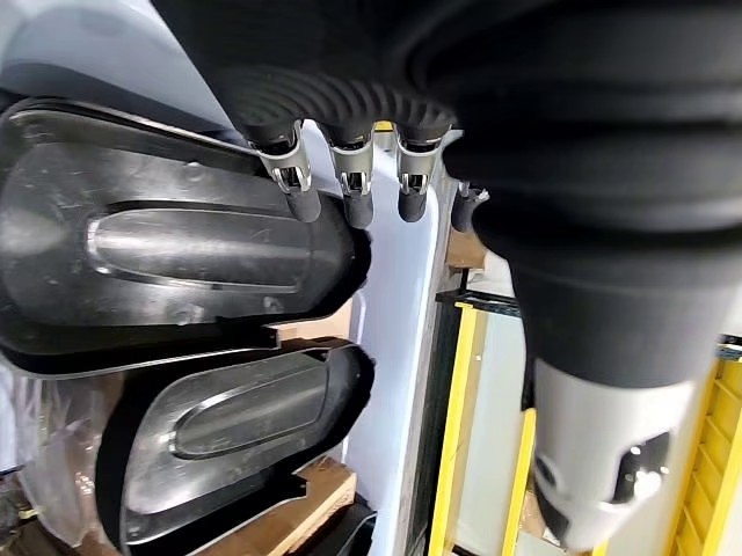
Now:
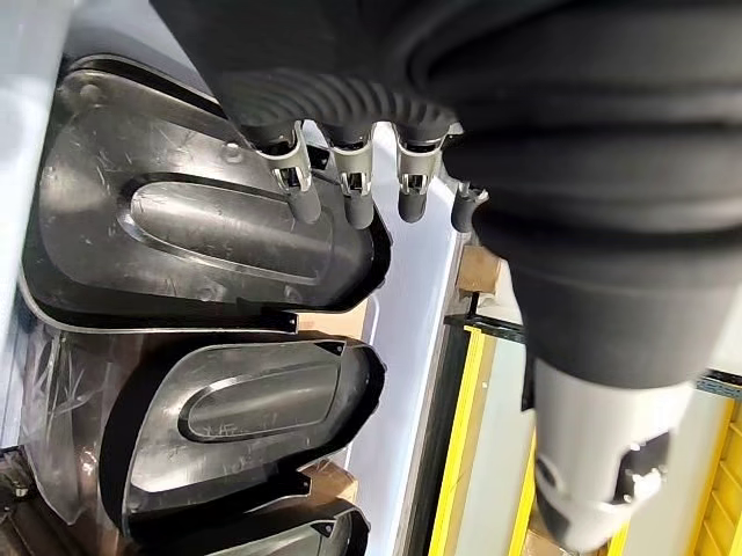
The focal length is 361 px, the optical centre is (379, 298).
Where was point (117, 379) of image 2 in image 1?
[104, 407]
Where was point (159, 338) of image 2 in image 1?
[139, 369]
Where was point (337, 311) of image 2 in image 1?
[320, 316]
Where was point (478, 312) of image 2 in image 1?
[468, 287]
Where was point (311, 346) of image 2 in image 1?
[295, 356]
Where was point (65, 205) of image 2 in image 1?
[25, 248]
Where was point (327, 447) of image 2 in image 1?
[322, 446]
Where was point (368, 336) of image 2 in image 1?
[355, 332]
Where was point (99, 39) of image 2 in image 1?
[36, 74]
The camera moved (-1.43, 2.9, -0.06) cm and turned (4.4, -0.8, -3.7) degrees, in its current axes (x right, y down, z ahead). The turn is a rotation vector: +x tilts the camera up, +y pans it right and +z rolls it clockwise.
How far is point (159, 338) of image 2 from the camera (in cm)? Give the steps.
In image 1: (139, 369)
Lens distortion: small
With the camera's turn undone = (139, 369) rotated by (-4.4, 0.8, 3.7) degrees = (137, 382)
Parallax in y = 382 - 338 = 44 px
Pixels from centre = 382 - 298 = 84 px
Depth = (focal length * move down - pixels from centre * move ahead) / parallax = (361 * 2.9 - 84 * (-0.06)) / 44 = (1046.9 - (-5.04)) / 44 = 1051.94 / 44 = 23.9 cm
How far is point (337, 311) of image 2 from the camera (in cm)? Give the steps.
In image 1: (320, 316)
Lens distortion: small
With the camera's turn undone = (320, 316) rotated by (-4.4, 0.8, 3.7) degrees = (323, 340)
Parallax in y = 340 - 311 = 29 px
Pixels from centre = 340 - 298 = 42 px
Depth = (focal length * move down - pixels from centre * move ahead) / parallax = (361 * 2.9 - 42 * (-0.06)) / 29 = (1046.9 - (-2.52)) / 29 = 1049.42 / 29 = 36.2 cm
